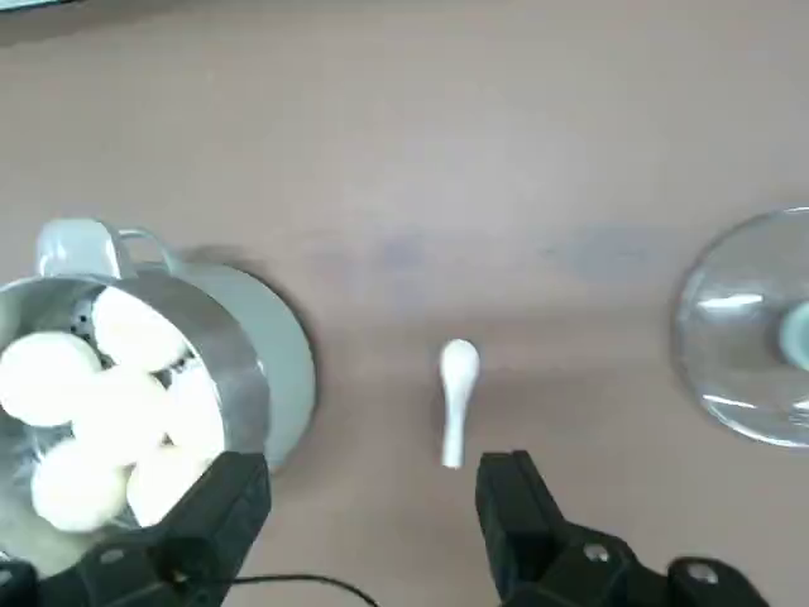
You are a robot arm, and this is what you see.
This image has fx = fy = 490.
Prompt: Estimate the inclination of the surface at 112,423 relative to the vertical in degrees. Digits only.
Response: 82

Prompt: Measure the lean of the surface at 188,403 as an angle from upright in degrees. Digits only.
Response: 65

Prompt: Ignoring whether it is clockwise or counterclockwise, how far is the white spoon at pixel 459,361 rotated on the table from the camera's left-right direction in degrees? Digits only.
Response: 89

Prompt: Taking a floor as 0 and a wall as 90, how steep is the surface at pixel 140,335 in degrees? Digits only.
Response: 18

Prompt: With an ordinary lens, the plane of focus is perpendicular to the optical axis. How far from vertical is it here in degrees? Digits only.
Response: 81

